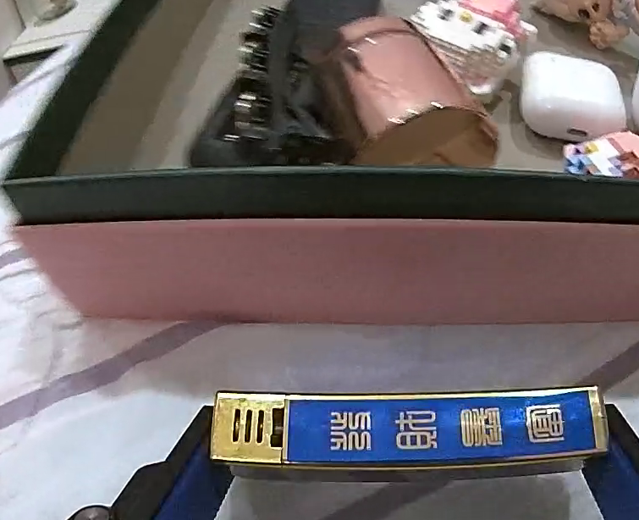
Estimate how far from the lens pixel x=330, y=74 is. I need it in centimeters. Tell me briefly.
The range from the camera to pixel x=330, y=74 is 15.8 centimeters.
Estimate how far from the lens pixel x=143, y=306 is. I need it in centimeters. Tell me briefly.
The range from the camera to pixel x=143, y=306 is 14.9 centimeters.
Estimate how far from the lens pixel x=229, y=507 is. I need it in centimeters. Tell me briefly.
The range from the camera to pixel x=229, y=507 is 12.1 centimeters.
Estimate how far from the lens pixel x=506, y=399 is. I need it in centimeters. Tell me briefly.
The range from the camera to pixel x=506, y=399 is 9.5 centimeters.
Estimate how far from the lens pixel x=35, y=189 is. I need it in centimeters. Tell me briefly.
The range from the camera to pixel x=35, y=189 is 11.5 centimeters.
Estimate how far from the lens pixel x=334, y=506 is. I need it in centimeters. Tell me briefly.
The range from the camera to pixel x=334, y=506 is 12.0 centimeters.
